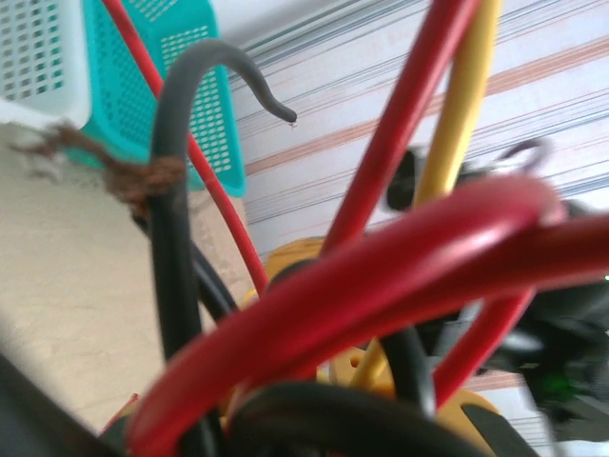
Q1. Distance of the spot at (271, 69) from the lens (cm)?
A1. The estimated depth of the spot at (271, 69) from the camera is 83.4cm.

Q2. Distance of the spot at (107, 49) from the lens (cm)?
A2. The estimated depth of the spot at (107, 49) from the camera is 48.8cm.

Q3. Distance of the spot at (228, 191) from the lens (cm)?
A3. The estimated depth of the spot at (228, 191) from the camera is 48.8cm.

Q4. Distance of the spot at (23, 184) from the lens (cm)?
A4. The estimated depth of the spot at (23, 184) from the camera is 33.8cm.

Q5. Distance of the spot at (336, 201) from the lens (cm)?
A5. The estimated depth of the spot at (336, 201) from the camera is 77.6cm.

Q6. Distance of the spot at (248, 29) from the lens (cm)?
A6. The estimated depth of the spot at (248, 29) from the camera is 84.7cm.

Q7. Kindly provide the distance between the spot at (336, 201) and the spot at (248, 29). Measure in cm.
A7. The direct distance between the spot at (336, 201) and the spot at (248, 29) works out to 45.1cm.

